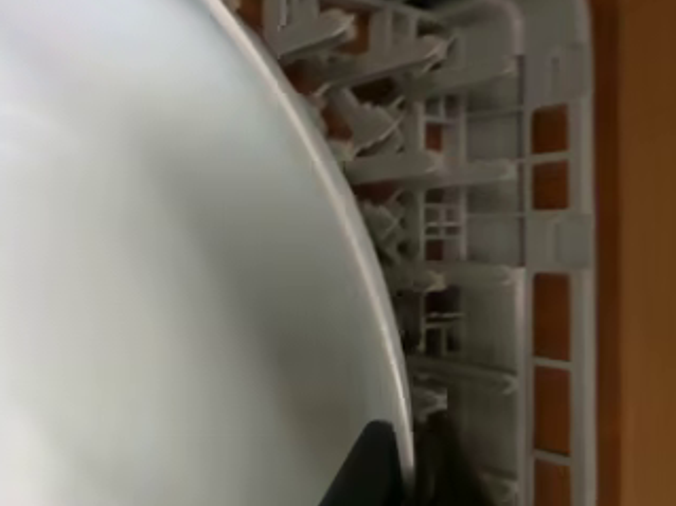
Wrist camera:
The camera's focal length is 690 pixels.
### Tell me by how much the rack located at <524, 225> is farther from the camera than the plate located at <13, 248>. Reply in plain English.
Relative to the camera, the rack located at <524, 225> is deeper than the plate located at <13, 248> by 229 millimetres.

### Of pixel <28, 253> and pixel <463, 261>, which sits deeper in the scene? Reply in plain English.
In terms of distance to the camera, between pixel <28, 253> and pixel <463, 261> the larger belongs to pixel <463, 261>.

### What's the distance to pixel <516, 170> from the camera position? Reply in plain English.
The depth at pixel <516, 170> is 389 millimetres.

